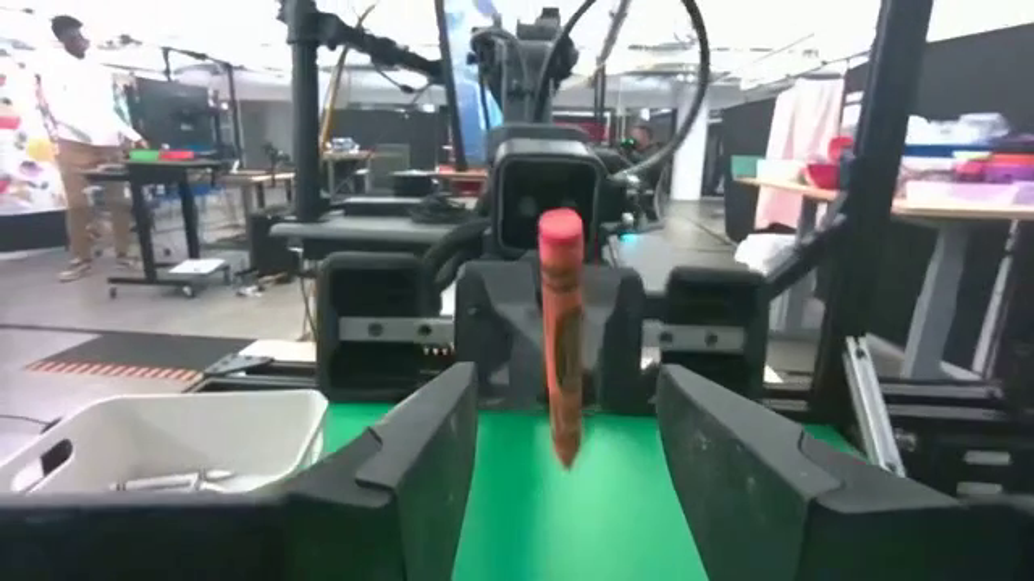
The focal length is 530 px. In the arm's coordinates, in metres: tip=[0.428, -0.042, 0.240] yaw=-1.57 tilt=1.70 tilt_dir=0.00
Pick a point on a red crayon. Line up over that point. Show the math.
Red crayon: pixel (561, 239)
Going straight down, the gripper lands at: (570, 386)
Offset right in the picture: about -0.004 m
Offset up in the picture: about 0.001 m
Picture right, in the arm's axes = (cos(yaw), sin(yaw)) = (cos(-1.57), sin(-1.57)) = (0.001, -1.000)
Picture up, in the arm's axes = (-sin(yaw), cos(yaw)) = (1.000, 0.001)
Move = offset right * picture right + offset up * picture up = -0.004 * (0.001, -1.000) + 0.001 * (1.000, 0.001) = (0.001, 0.004) m
New position = tip + move = (0.428, -0.042) + (0.001, 0.004) = (0.429, -0.038) m
Length of the move = sqrt(0.001^2 + 0.004^2) = 0.004 m
Lined up already (within 0.02 m)? 0.004 < 0.02, so yes
